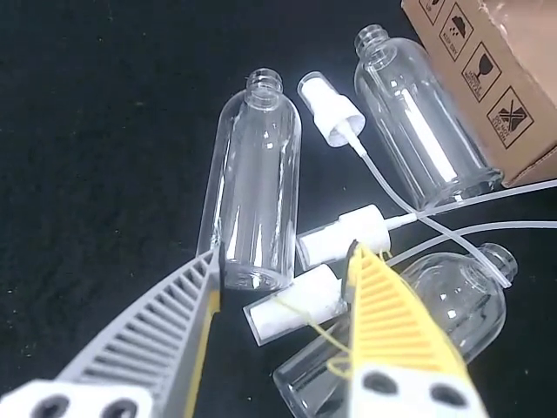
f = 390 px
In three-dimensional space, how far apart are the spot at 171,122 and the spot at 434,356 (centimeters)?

19.4 centimeters.

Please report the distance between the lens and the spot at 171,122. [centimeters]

23.5 centimeters.

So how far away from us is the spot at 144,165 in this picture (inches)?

8.7 inches.

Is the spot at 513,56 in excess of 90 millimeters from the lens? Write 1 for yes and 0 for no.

1

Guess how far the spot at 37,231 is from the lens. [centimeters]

20.1 centimeters.

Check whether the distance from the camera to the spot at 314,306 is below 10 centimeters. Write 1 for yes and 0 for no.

0

